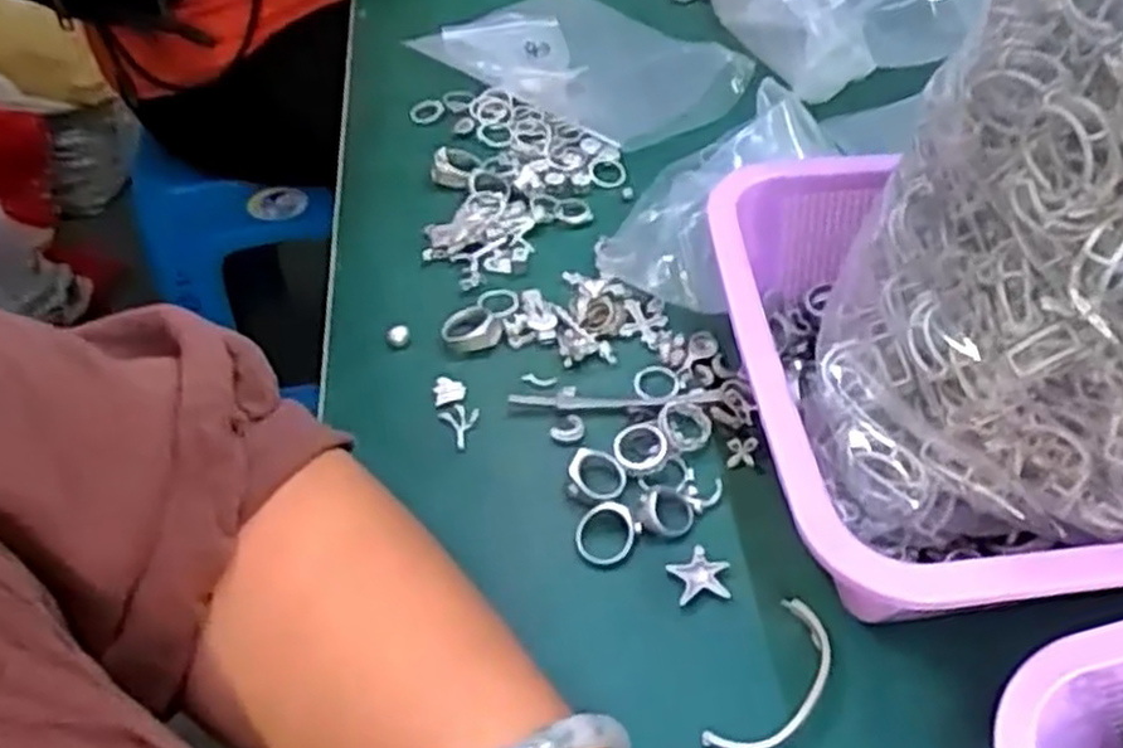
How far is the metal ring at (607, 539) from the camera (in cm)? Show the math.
Edge pixels: (606, 501), (606, 569)
True size ≈ 2.7 cm
Size in pixels = 569 - 501 = 68 px
Focal length ≈ 940 px
Distance = focal length * true size / size in pixels = 940 * 2.7 / 68 = 37.3 cm
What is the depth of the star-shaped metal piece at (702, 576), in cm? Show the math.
Edge pixels: (665, 568), (729, 568)
True size ≈ 2.5 cm
Size in pixels = 729 - 665 = 64 px
Distance = focal length * true size / size in pixels = 940 * 2.5 / 64 = 36.7 cm
